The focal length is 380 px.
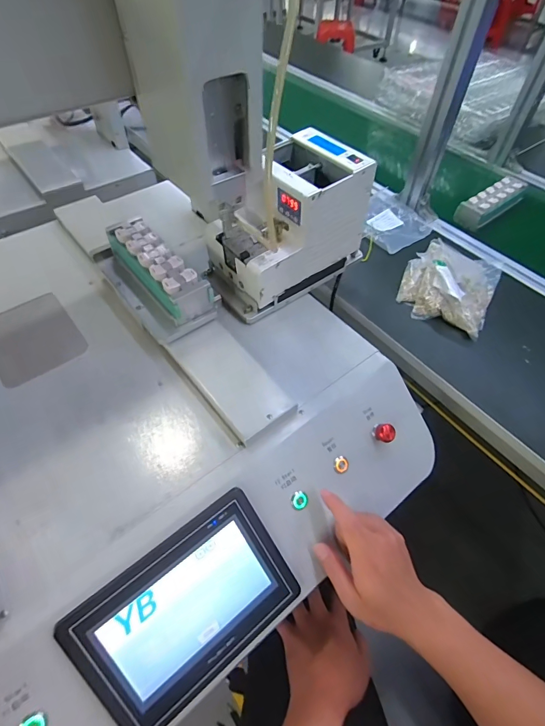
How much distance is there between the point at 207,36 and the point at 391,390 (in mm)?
425

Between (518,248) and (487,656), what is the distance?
4.190 feet

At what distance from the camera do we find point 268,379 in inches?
18.88

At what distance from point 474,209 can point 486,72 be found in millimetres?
937

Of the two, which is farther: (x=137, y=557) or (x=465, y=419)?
(x=465, y=419)

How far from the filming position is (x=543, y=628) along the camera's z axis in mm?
665

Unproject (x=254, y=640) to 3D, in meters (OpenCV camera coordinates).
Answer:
(-0.019, 0.302, 0.419)

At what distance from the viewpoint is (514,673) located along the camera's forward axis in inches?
15.37

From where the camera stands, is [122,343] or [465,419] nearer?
[122,343]

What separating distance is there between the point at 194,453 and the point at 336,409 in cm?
18.3

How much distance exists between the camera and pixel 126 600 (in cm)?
36.4

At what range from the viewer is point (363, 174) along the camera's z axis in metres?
0.499

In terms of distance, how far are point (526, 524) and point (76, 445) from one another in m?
1.295

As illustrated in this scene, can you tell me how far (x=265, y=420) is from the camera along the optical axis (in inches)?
17.27

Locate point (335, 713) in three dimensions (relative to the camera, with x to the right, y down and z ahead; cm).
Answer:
(7.1, 39.6, 43.4)

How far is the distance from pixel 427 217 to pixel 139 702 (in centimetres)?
92.4

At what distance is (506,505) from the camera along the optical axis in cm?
118.1

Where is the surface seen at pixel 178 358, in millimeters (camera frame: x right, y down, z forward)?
(-120, -6, 489)

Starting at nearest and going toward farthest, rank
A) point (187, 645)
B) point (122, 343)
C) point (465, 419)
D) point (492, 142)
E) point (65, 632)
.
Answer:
point (65, 632), point (187, 645), point (122, 343), point (465, 419), point (492, 142)

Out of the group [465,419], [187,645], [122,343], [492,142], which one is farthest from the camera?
[492,142]

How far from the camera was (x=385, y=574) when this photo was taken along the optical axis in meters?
0.412

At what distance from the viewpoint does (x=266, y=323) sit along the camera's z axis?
550 millimetres
